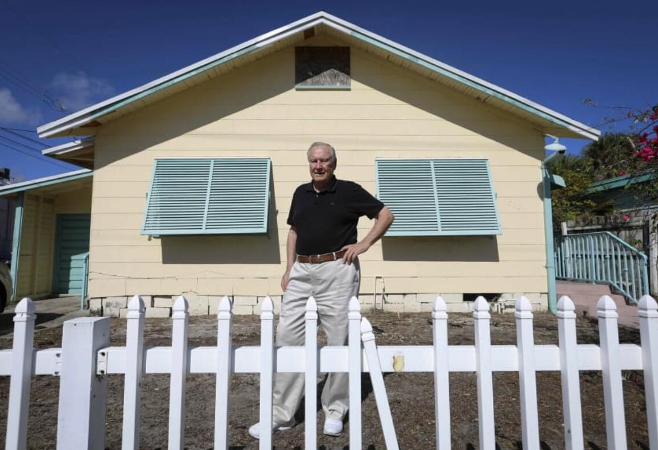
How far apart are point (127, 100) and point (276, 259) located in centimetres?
347

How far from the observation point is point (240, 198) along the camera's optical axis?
5614 mm

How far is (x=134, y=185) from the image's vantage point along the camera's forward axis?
5.86m

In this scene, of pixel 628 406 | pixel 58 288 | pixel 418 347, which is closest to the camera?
pixel 418 347

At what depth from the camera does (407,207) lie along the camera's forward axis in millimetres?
5722

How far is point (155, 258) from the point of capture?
228 inches

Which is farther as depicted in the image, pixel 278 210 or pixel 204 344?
pixel 278 210

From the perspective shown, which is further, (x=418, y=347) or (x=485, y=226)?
(x=485, y=226)

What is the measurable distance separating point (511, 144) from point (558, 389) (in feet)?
14.1

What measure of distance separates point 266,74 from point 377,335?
469cm

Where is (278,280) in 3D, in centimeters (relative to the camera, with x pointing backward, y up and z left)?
(-583, -92, 84)

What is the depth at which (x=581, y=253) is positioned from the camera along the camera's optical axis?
6.22 metres

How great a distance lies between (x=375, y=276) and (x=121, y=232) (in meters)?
4.27

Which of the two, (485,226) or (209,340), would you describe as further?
(485,226)

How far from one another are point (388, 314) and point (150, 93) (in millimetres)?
5215

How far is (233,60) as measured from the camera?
5810 mm

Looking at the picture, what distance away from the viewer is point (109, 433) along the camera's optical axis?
2297 mm

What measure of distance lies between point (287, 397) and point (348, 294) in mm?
755

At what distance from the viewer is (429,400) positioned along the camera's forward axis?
9.15 ft

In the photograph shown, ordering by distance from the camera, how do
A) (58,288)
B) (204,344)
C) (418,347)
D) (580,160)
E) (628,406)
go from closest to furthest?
(418,347) → (628,406) → (204,344) → (58,288) → (580,160)

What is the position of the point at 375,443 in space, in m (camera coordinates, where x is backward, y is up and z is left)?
(-2.16, -1.33, -0.28)

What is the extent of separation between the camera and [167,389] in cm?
300

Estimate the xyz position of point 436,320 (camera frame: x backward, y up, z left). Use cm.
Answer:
(-146, -39, -44)
